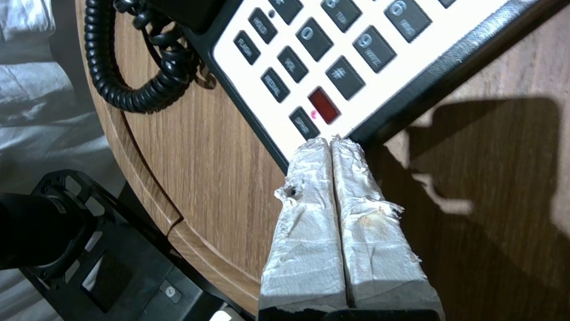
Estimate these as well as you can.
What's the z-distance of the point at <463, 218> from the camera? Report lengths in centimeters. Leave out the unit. 15.2
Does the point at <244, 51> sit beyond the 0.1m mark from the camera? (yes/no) yes
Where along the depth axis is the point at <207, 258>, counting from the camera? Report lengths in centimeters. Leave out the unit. 21.8
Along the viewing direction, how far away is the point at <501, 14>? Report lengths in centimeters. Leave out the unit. 10.0
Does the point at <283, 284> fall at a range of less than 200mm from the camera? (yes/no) yes
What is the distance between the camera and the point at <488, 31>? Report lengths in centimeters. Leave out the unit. 10.3
